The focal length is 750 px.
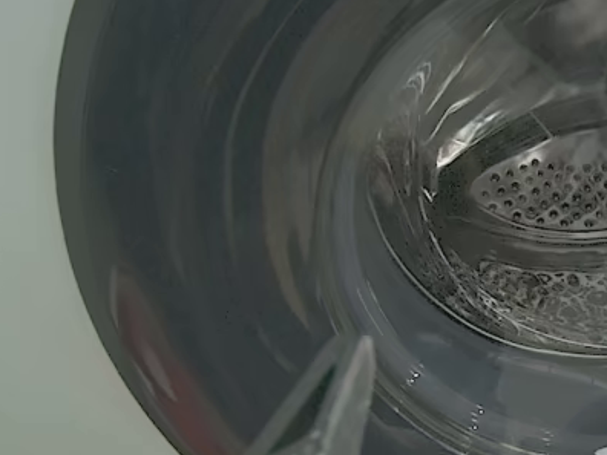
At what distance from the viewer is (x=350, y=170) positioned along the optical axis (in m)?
0.365

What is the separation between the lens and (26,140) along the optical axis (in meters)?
0.380

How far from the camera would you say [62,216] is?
14.99 inches

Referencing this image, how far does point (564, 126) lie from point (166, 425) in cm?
25.0

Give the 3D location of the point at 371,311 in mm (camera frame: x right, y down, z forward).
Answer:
(35, 44, 398)

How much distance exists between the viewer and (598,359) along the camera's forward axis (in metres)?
0.408

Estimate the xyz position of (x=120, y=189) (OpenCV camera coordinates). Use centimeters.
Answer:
(-7.5, -1.5, 35.8)

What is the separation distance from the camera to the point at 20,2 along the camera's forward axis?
1.156 feet

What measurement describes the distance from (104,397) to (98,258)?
0.348 feet

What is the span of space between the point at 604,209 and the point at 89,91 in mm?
239

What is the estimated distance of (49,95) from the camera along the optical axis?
1.206 ft

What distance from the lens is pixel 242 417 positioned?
0.393 metres

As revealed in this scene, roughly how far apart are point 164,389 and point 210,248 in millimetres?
80

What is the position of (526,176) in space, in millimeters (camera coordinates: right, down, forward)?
(109, -27, 369)

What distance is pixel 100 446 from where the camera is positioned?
1.526 feet

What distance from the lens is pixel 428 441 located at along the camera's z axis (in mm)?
410

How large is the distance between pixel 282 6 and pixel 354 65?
3.7 cm

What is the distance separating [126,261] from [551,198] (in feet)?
0.666
